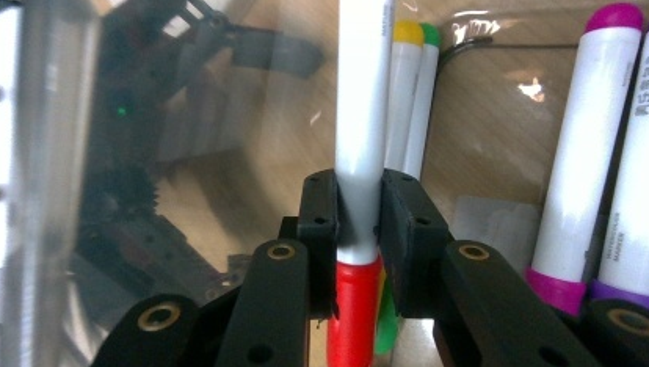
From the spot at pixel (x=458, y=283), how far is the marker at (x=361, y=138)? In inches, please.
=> 1.8 inches
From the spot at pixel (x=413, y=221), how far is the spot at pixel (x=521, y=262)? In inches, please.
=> 3.5 inches
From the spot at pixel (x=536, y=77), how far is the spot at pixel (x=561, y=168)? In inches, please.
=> 1.6 inches
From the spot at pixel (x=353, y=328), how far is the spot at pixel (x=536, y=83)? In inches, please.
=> 4.5 inches
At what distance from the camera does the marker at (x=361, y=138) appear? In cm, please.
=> 9.5 centimeters
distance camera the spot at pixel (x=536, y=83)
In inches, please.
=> 5.2 inches
